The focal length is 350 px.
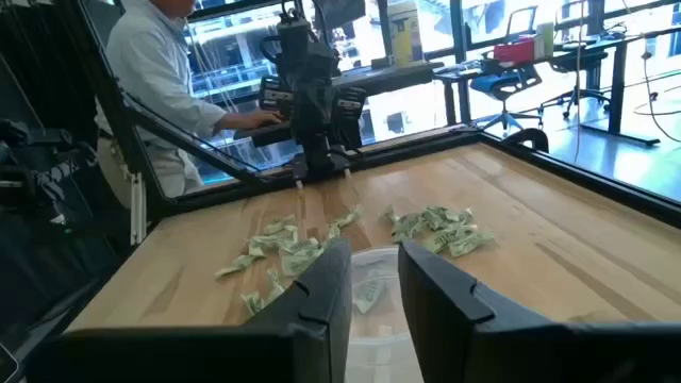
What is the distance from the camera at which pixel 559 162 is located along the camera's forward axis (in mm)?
563

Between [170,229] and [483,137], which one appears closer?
[170,229]

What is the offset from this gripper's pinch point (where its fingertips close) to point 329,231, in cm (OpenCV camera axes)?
(-3.7, 4.1, 42.4)

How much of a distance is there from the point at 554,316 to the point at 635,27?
147.56 inches

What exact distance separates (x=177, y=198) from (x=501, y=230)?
0.651 m

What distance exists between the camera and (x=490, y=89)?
2.725m

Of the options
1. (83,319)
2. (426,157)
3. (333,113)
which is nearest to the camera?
(83,319)

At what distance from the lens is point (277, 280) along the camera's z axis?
43.6 centimetres

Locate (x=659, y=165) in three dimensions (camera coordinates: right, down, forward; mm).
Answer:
(2171, -188, 2381)

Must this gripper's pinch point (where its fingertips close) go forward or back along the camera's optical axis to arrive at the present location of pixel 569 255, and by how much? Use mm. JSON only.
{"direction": "forward", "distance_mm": 260}

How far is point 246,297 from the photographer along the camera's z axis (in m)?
0.409

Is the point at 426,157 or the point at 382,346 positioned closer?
the point at 382,346

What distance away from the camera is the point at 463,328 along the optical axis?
0.061m

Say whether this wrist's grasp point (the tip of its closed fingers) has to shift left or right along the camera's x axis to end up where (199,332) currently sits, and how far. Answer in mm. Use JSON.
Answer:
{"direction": "left", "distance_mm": 26}

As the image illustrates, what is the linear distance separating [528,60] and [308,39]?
8.385ft

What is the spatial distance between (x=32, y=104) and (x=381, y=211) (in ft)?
6.412

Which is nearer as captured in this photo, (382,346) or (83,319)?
(382,346)

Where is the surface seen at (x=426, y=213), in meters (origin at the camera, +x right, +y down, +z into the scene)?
(0.113, 0.030, 0.495)

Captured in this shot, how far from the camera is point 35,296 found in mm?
1788

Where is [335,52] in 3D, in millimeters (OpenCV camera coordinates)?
(-19, -244, 603)

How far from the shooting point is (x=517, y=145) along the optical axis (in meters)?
0.673

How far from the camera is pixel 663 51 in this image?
287.2 cm

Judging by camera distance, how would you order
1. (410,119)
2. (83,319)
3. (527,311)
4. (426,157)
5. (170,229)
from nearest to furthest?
1. (527,311)
2. (83,319)
3. (170,229)
4. (426,157)
5. (410,119)

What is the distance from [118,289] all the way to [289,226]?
0.264m

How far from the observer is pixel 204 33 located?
270.9 cm

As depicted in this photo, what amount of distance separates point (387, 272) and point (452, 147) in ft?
1.523

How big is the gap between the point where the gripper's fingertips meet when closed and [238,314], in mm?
333
